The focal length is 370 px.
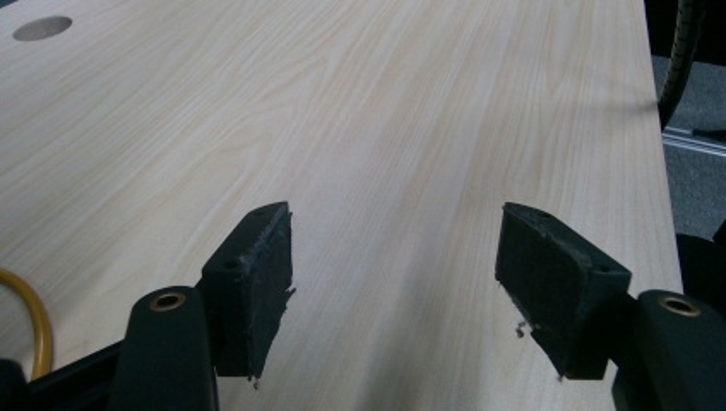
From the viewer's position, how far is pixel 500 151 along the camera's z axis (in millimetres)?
225

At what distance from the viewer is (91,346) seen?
0.160 metres

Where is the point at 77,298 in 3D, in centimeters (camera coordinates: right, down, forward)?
(-13.5, 4.4, 17.4)

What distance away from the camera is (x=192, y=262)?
185mm

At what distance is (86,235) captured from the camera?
0.646 feet

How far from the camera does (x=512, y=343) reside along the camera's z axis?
155 millimetres

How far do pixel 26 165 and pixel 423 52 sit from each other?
0.937 feet

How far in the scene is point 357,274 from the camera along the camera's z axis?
17.8cm

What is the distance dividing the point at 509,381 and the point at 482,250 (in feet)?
0.197

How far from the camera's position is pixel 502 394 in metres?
0.143

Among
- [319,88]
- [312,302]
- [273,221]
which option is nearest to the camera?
[273,221]

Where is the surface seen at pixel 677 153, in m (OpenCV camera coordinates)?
(1.035, -0.173, 1.215)

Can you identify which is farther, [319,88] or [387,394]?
[319,88]

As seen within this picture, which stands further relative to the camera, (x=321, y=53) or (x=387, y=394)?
(x=321, y=53)

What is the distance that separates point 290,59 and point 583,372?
0.288m

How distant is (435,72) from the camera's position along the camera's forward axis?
11.00 inches

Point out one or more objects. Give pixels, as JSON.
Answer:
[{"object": "yellow-orange cord ring", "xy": [43, 331]}]

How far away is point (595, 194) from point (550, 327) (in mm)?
154
